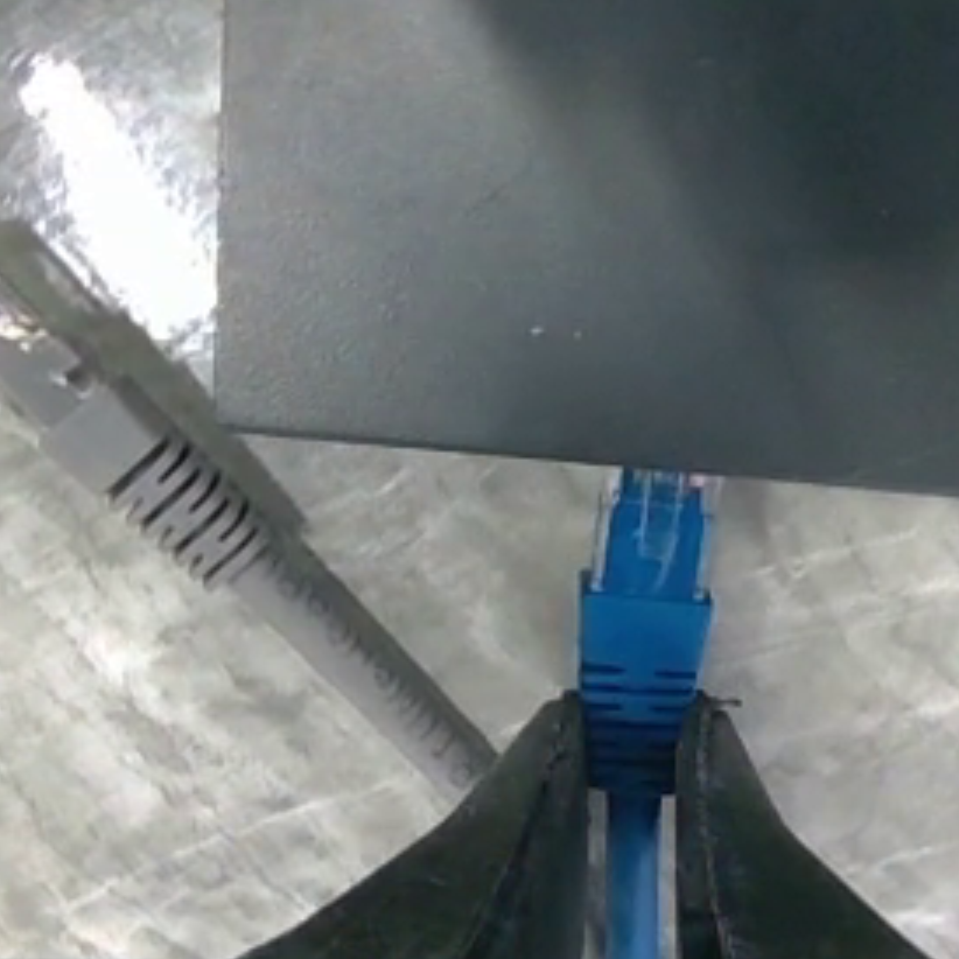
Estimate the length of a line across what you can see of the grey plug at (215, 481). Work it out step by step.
Real size ≈ 1.4 cm
Edge pixels: (159, 544), (246, 448)
Size in the image = √((246 − 159)² + (544 − 448)²) = 130 px
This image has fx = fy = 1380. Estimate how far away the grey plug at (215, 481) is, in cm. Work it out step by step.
Depth = focal length × real size / size in the image = 1380 × 1.4 / 130 = 14.9 cm
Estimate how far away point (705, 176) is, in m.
0.118
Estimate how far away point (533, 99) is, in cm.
11.5
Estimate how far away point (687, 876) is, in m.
0.094
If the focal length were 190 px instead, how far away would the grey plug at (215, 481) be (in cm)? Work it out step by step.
Depth = focal length × real size / size in the image = 190 × 1.4 / 130 = 2.0 cm
